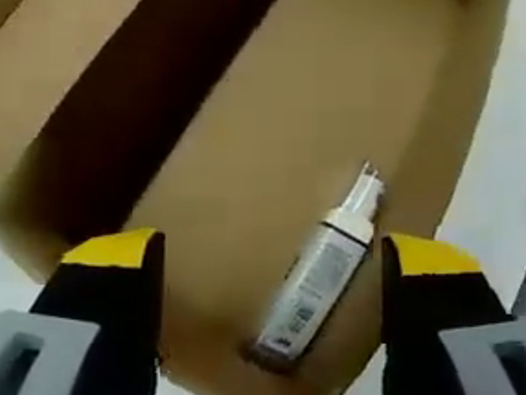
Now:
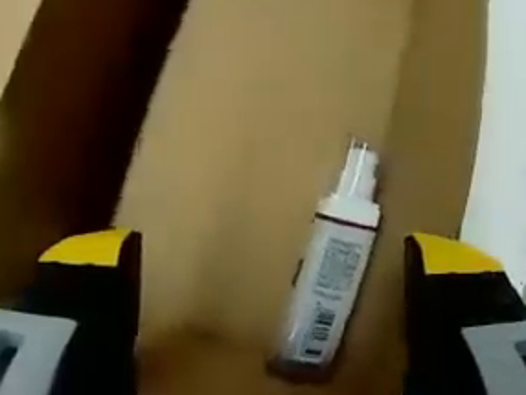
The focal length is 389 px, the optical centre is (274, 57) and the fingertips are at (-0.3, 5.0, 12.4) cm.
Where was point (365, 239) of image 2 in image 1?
[356, 252]
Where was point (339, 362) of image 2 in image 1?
[306, 356]
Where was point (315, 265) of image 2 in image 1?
[308, 263]
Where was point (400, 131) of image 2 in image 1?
[405, 172]
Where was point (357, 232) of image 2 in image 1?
[352, 244]
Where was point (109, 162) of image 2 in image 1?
[151, 150]
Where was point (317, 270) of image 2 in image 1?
[309, 268]
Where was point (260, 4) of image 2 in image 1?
[312, 46]
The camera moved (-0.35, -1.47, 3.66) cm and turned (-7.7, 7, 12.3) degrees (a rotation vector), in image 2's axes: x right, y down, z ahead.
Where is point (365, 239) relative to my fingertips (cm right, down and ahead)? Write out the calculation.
Same point in image 1: (356, 252)
Lens distortion: large, but it mostly cancels out here
Without the rotation = (356, 252) rotated by (7.7, -7, -12.3) degrees = (336, 172)
Disparity in y = 172 − 239 = -67 px
Pixels from centre = 172 − 57 = 115 px
Depth = (focal length × move down − pixels from centre × move ahead) ÷ disparity = (389 × (-1.47) − 115 × 3.66) ÷ (-67) = (-571.83 − 420.9) ÷ (-67) = -992.73 ÷ (-67) = 14.8 cm
Right of the camera ≈ 3.8 cm
Down from the camera ≈ 7.7 cm
Offset = (right, down, depth) − fingertips = (3.8, 7.7, 14.8) − (-0.3, 5.0, 12.4) = (4.1, 2.7, 2.4) cm
Between the fingers? no
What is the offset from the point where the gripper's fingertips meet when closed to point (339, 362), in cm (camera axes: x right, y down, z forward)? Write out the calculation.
Same point in image 1: (306, 356)
Lens distortion: too large to triangulate
Depth ≈ 13.5 cm
Right of the camera ≈ 3.0 cm
Down from the camera ≈ 14.0 cm
Offset = (right, down, depth) − fingertips = (3.0, 14.0, 13.5) − (-0.3, 5.0, 12.4) = (3.3, 9.0, 1.1) cm
Between the fingers? no
